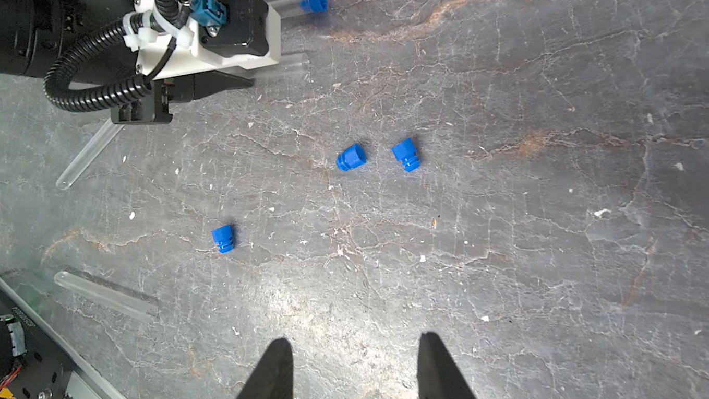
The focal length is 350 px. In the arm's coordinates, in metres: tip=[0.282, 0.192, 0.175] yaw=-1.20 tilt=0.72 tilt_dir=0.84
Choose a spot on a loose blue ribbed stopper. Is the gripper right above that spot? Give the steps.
Loose blue ribbed stopper: at (351, 156)
Going straight down, the gripper lands at: (438, 283)
Offset right in the image ≈ -0.060 m
Offset up in the image ≈ 0.086 m
Image right, in the arm's axes = (cos(yaw), sin(yaw)) = (cos(-1.20), sin(-1.20)) = (0.362, -0.932)
Image up, in the arm's axes = (-sin(yaw), cos(yaw)) = (0.932, 0.362)
Move = offset right × image right + offset up × image up = -0.060 × (0.362, -0.932) + 0.086 × (0.932, 0.362) = (0.058, 0.087) m
New position = tip + move = (0.282, 0.192) + (0.058, 0.087) = (0.340, 0.279) m
Distance to move = √(0.058² + 0.087²) = 0.105 m
Lined up (within 0.02 m)? 0.105 ≥ 0.02, so no
